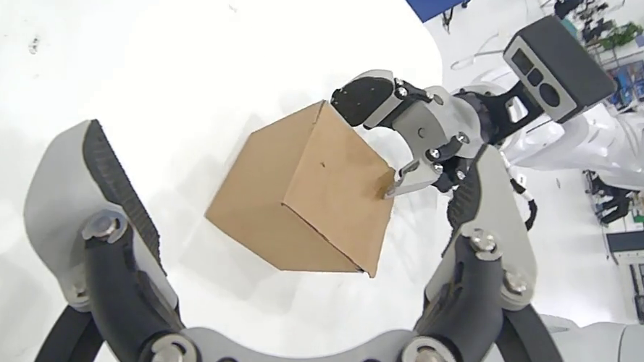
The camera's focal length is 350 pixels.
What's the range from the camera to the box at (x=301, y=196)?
The camera is 19.4 cm from the box at (x=301, y=196).
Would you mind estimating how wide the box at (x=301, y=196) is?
Just about 11.7 cm.
